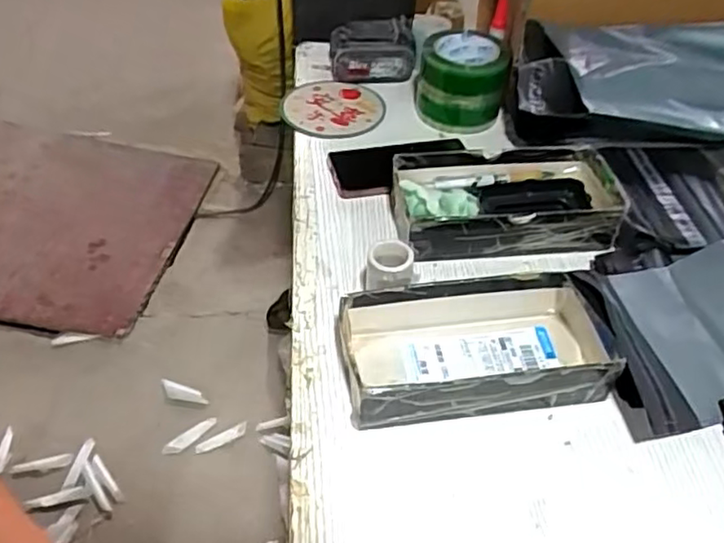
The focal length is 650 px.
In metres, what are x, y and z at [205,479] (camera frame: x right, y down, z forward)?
(-0.323, 0.431, 1.349)

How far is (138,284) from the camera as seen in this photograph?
1668 millimetres

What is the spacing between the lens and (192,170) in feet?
6.663

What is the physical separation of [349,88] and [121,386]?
0.967 meters

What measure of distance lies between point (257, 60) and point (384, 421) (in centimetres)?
146.1

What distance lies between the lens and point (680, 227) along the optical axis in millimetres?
682

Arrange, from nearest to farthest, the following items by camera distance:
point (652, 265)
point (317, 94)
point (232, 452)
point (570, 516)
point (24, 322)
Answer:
point (570, 516) < point (652, 265) < point (317, 94) < point (232, 452) < point (24, 322)

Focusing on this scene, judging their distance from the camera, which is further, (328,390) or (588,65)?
(588,65)

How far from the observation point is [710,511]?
481 mm

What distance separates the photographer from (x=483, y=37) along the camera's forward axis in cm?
83.9

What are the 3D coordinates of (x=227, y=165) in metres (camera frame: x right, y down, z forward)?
(-0.442, -0.351, 2.151)

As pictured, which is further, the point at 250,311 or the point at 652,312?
the point at 250,311

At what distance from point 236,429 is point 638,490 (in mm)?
1070

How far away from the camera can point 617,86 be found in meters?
0.802

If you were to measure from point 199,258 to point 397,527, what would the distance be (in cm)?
140.4

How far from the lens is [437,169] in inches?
27.75

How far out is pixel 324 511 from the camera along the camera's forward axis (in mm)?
474

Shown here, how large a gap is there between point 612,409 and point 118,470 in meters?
1.131

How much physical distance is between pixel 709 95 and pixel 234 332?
3.780 feet

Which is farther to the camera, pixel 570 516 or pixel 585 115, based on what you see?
pixel 585 115

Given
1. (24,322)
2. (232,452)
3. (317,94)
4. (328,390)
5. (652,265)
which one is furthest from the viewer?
(24,322)

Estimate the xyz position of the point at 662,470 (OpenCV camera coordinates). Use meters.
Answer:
(0.233, 0.154, 0.507)

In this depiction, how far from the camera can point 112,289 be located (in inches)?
65.01
